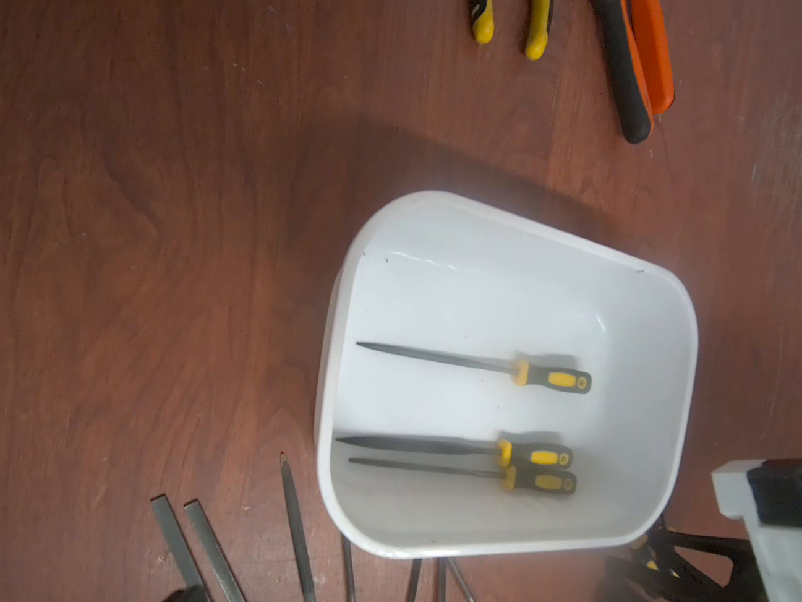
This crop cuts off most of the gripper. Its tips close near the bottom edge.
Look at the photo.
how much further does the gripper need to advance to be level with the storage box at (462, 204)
approx. 148 millimetres

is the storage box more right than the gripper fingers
yes

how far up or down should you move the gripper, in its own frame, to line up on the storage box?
up: 62 millimetres

